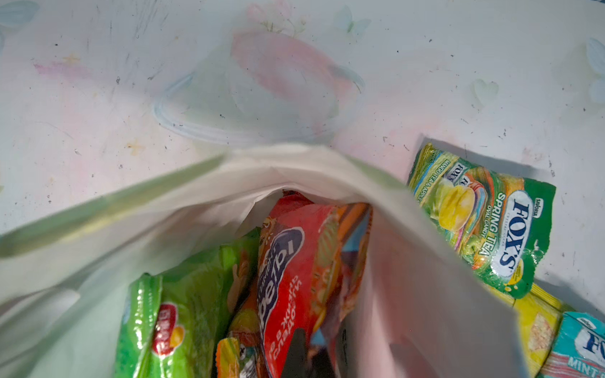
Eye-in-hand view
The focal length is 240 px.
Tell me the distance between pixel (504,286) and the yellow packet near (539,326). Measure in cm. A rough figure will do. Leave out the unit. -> 6
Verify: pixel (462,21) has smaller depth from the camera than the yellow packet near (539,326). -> No.
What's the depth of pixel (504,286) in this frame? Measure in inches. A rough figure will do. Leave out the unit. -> 11
